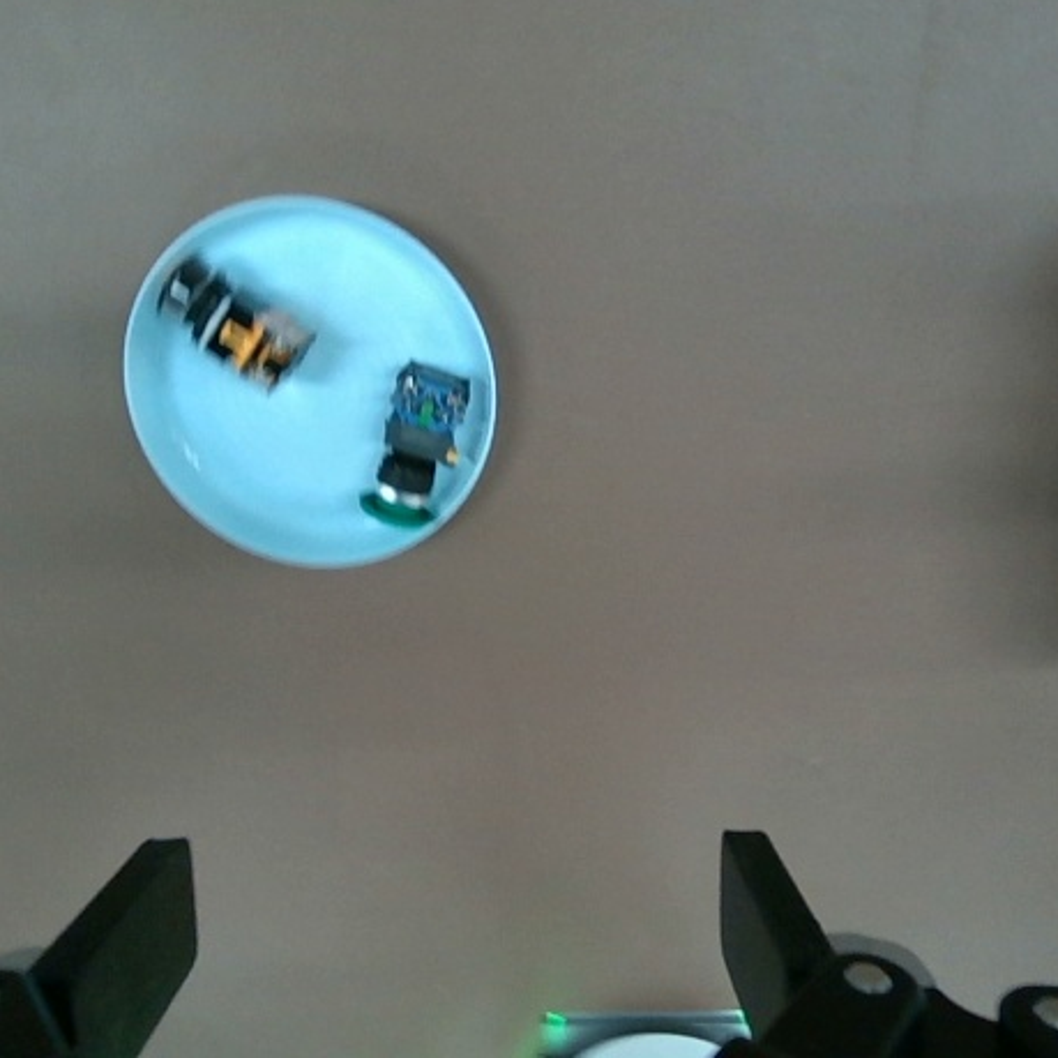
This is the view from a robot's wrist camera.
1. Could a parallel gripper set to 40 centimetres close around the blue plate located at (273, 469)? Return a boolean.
True
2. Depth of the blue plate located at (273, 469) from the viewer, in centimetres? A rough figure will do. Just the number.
47
